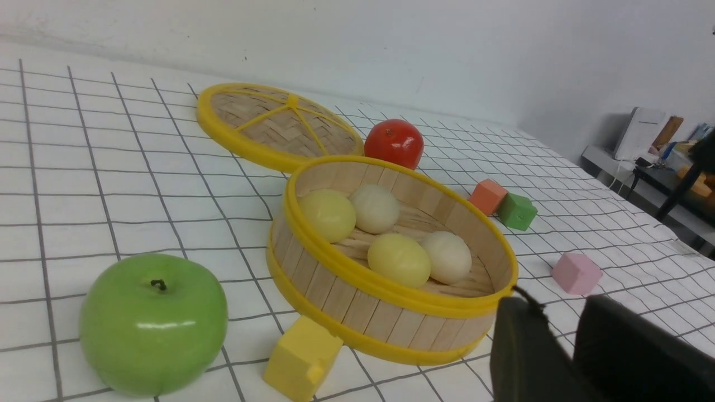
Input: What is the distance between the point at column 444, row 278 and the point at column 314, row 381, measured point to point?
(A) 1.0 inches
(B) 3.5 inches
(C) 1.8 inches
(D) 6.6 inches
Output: D
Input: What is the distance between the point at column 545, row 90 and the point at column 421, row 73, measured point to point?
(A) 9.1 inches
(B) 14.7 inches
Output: B
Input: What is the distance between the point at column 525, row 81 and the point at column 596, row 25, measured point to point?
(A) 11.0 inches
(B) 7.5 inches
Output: B
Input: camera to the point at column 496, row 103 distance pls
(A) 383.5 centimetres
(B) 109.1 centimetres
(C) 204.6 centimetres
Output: B
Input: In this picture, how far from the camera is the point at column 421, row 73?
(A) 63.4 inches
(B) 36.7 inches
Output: B
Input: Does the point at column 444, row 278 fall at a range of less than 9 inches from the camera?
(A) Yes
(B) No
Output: B
